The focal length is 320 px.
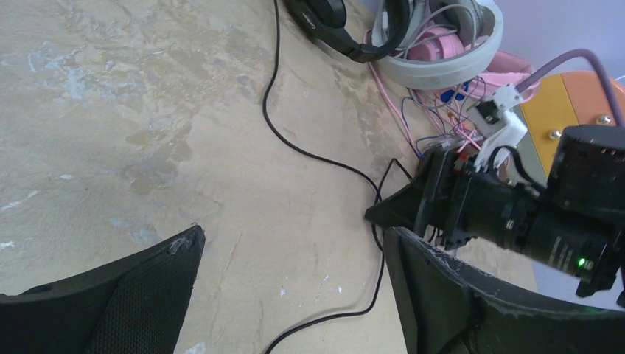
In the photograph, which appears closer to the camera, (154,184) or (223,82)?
(154,184)

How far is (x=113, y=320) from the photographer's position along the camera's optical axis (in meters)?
0.078

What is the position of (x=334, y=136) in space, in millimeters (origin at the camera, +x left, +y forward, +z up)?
(-21, 390, 54)

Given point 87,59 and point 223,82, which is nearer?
point 87,59

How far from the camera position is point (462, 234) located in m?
0.314

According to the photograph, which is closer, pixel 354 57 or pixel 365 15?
pixel 354 57

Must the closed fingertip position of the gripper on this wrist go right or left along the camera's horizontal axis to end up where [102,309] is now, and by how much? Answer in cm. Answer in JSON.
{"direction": "left", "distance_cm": 4.3}

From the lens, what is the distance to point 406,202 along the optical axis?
329 mm

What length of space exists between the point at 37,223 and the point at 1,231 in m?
0.015

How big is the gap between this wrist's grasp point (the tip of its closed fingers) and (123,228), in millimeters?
141

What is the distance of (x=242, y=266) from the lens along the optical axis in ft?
0.863

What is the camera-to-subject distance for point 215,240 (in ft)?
0.832

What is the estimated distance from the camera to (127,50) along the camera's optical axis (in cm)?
25.0

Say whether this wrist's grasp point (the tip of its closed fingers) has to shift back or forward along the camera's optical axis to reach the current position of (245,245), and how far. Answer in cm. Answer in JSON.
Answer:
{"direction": "forward", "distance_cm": 12.1}

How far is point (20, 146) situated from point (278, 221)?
0.622 ft

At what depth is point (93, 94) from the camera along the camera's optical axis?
8.88 inches

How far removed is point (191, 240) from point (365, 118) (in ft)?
1.183

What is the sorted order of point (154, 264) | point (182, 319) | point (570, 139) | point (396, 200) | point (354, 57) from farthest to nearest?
point (354, 57)
point (396, 200)
point (570, 139)
point (182, 319)
point (154, 264)

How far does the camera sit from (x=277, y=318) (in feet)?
0.884

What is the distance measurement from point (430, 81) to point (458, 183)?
20.5 cm

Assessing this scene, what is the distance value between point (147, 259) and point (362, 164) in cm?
33.8

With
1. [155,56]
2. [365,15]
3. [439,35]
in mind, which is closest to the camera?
[155,56]

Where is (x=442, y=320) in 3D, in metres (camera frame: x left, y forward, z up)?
(-0.035, 0.088, -0.039)

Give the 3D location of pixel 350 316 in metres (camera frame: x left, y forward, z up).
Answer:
(-0.034, 0.325, -0.140)

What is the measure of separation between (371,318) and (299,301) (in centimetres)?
10.0

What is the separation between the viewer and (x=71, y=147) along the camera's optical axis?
207mm

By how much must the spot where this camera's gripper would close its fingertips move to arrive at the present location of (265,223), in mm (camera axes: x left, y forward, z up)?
(39, 141, -15)
